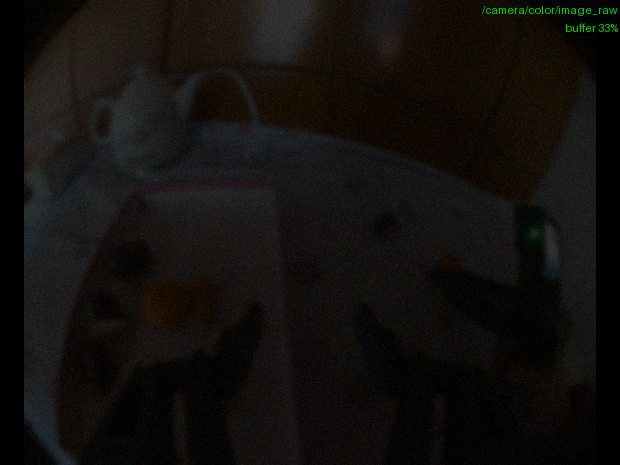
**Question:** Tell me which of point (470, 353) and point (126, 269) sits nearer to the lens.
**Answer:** It's point (126, 269).

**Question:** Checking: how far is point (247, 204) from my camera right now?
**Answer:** Approximately 248 mm.

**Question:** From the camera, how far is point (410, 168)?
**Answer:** Depth: 436 mm.

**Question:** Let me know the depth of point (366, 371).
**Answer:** Point (366, 371) sits about 152 mm away.

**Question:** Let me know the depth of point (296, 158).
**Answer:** Approximately 365 mm.

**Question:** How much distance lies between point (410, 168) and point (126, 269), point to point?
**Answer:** I'd say 527 mm.

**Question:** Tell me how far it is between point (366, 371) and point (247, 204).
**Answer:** I'd say 214 mm.

